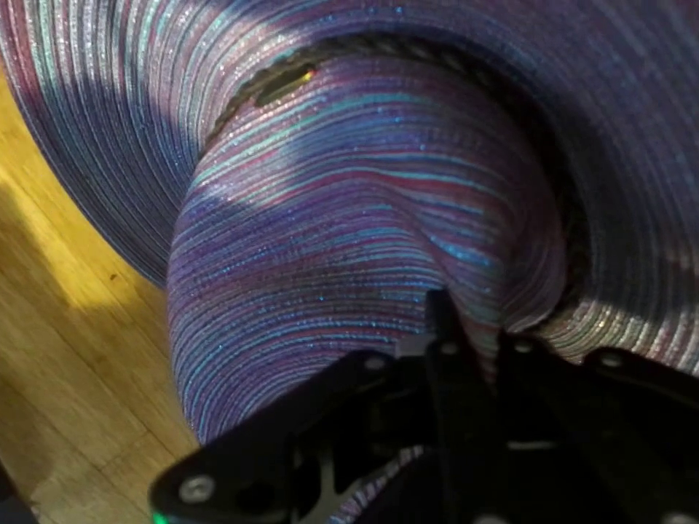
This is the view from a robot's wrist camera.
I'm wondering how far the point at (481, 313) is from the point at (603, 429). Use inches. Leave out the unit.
1.9
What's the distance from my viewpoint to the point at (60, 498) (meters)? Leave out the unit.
1.323
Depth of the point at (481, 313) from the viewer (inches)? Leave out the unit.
5.3
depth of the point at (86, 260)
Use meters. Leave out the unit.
1.278
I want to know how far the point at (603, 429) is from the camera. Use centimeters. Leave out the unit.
8.9
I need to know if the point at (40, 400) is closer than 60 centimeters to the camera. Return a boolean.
False
